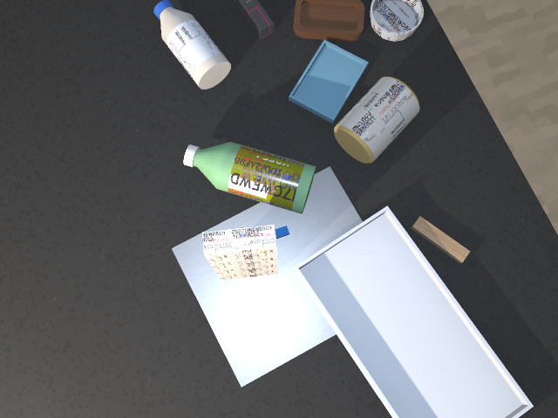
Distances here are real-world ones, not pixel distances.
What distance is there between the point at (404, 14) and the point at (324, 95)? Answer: 0.190 m
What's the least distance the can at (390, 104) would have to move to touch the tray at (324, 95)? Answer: 0.019 m
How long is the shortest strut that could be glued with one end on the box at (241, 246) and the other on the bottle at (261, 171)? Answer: 0.062 m
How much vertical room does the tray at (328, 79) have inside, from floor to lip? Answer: 0.009 m
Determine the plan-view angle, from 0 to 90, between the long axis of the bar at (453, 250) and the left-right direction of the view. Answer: 37°
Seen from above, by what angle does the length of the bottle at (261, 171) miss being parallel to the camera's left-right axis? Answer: 17°
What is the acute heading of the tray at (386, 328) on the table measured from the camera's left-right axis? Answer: 57°
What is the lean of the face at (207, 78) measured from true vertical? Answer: 1°
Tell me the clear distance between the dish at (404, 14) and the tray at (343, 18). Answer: 0.009 m
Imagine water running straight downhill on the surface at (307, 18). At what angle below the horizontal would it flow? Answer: 0°
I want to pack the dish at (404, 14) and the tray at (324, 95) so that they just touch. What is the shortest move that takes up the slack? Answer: 0.052 m
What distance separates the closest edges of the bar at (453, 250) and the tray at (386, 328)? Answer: 0.016 m
